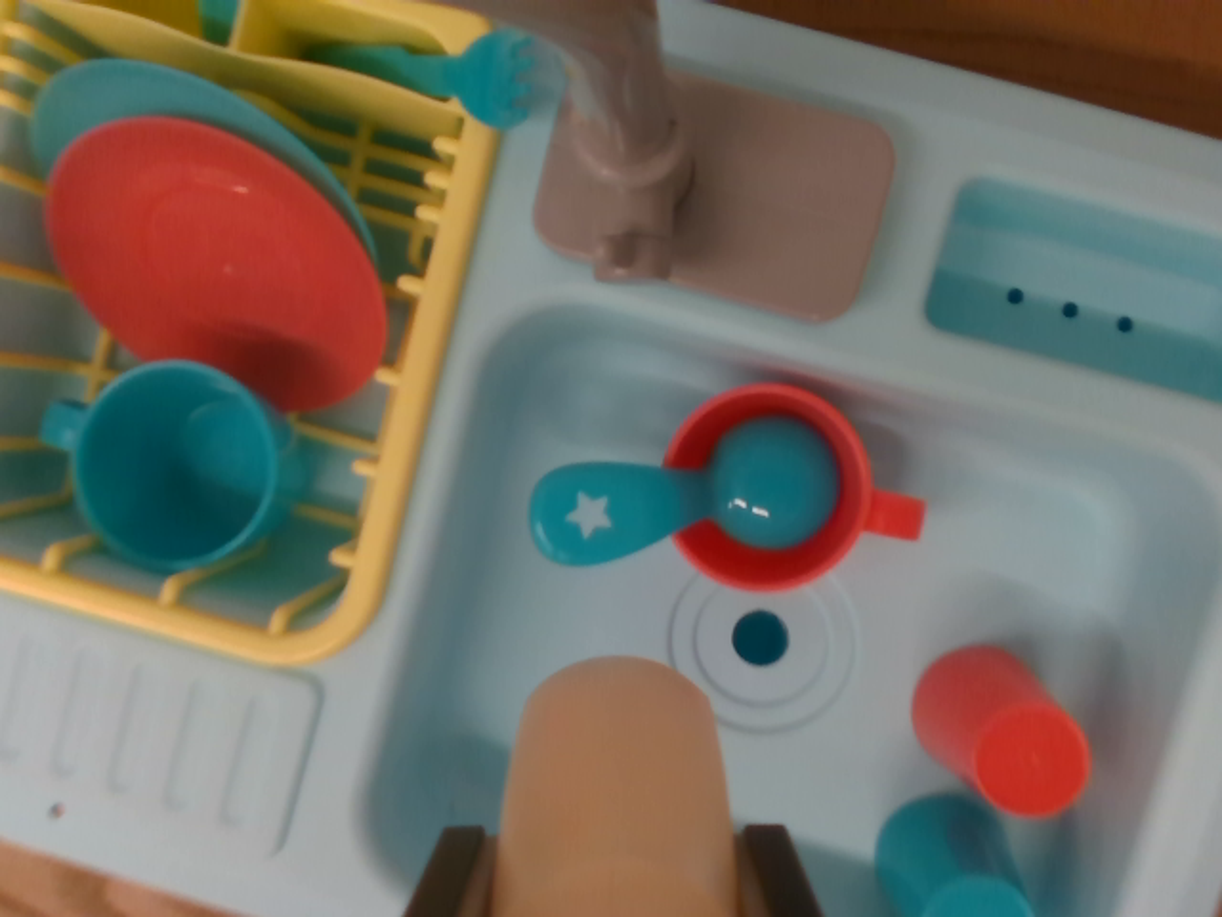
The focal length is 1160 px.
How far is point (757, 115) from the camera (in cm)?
28.6
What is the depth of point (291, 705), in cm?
31.9
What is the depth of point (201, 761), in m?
0.323
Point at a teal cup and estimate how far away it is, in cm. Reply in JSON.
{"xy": [955, 870], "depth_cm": 32.5}
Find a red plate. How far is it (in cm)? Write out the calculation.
Pixel: (210, 258)
Endpoints: (48, 194), (386, 320)
Size in pixels = sqrt((386 - 48)^2 + (320 - 194)^2) = 361 px
Real size ≈ 9.7 cm
Depth = focal length * real size / size in pixels = 1160 * 9.7 / 361 = 31.2 cm
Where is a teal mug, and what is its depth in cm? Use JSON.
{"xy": [182, 469], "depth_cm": 36.9}
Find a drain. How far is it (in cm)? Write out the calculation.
Pixel: (760, 637)
Endpoints: (740, 618), (779, 658)
Size in pixels = sqrt((779 - 740)^2 + (658 - 618)^2) = 56 px
Real size ≈ 1.7 cm
Depth = focal length * real size / size in pixels = 1160 * 1.7 / 56 = 35.2 cm
